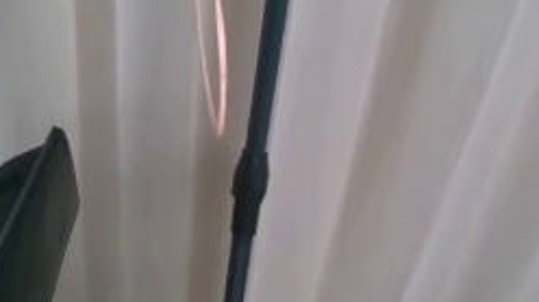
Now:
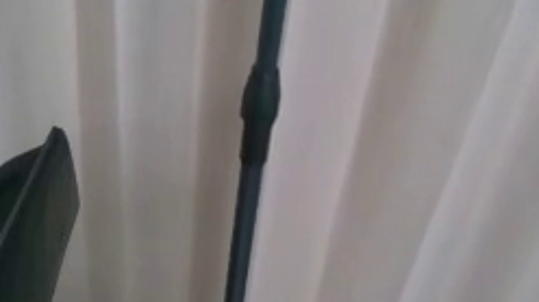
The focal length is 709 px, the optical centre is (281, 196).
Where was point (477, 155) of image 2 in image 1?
[457, 211]
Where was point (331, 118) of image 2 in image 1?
[319, 175]
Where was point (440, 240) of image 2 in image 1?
[423, 287]
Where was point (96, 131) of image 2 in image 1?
[97, 185]
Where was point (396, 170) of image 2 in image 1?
[381, 222]
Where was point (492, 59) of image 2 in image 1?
[470, 127]
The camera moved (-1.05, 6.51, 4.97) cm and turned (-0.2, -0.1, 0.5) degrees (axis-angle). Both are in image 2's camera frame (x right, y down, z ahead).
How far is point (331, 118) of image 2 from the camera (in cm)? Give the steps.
Match in image 1: (319, 175)
Lens distortion: small
With the camera's turn undone = (319, 175) rotated by (0.2, 0.1, -0.5) degrees = (320, 172)
Disparity in y = 172 - 118 = 54 px
Pixels from centre = 172 - 196 = -24 px
Depth = (focal length * move down - pixels from centre * move ahead) / disparity = (709 * 6.51 - (-24) * 4.97) / 54 = (4615.59 - (-119.28)) / 54 = 4734.87 / 54 = 87.7 cm
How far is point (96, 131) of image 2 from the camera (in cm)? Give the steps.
Match in image 1: (97, 185)
Lens distortion: small
With the camera's turn undone = (97, 185) rotated by (0.2, 0.1, -0.5) degrees = (98, 184)
Disparity in y = 184 - 131 = 53 px
Pixels from centre = 184 - 196 = -12 px
Depth = (focal length * move down - pixels from centre * move ahead) / disparity = (709 * 6.51 - (-12) * 4.97) / 53 = (4615.59 - (-59.64)) / 53 = 4675.23 / 53 = 88.2 cm
